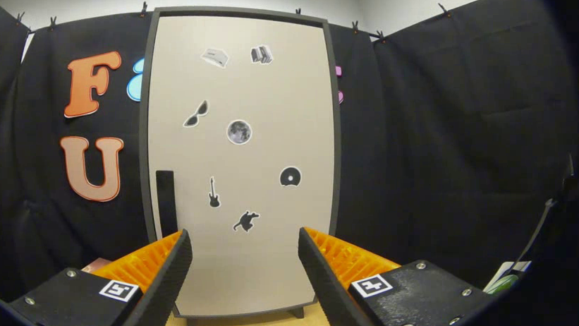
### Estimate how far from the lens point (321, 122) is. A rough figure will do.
44 centimeters

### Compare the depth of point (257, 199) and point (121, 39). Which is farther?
point (121, 39)

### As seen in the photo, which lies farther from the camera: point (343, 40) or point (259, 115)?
point (343, 40)

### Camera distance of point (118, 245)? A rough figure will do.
73 centimeters

